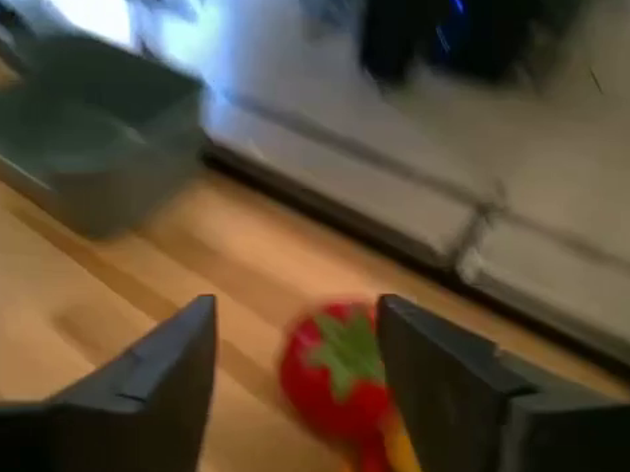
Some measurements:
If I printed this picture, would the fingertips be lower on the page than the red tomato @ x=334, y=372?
No.
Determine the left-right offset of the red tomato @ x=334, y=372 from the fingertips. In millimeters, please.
The left/right displacement of the red tomato @ x=334, y=372 relative to the tool tip is 23 millimeters right.
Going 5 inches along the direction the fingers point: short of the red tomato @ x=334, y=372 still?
No
